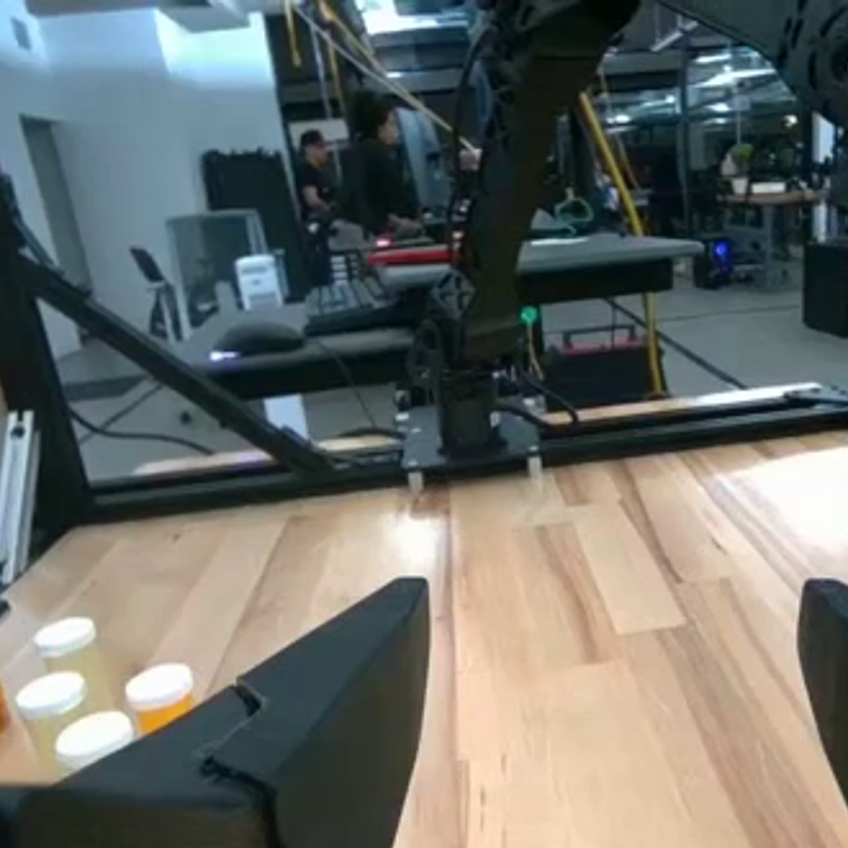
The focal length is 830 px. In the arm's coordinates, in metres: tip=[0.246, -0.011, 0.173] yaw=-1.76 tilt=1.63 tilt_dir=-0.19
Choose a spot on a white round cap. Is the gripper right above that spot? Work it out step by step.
White round cap: at (160, 684)
Where the gripper would land: below the image
Error right in the image: about -0.192 m
Error up in the image: about 0.214 m
Image right, in the arm's axes = (cos(yaw), sin(yaw)) = (cos(-1.76), sin(-1.76)) = (-0.188, -0.982)
Image up, in the arm's axes = (-sin(yaw), cos(yaw)) = (0.982, -0.188)
Move = error right * image right + error up * image up = -0.192 * (-0.188, -0.982) + 0.214 * (0.982, -0.188) = (0.246, 0.148) m
Target = tip + move = (0.246, -0.011) + (0.246, 0.148) = (0.492, 0.137) m
Length of the move = sqrt(0.246^2 + 0.148^2) = 0.287 m
Lined up (within 0.02 m)? 0.287 >= 0.02, so no
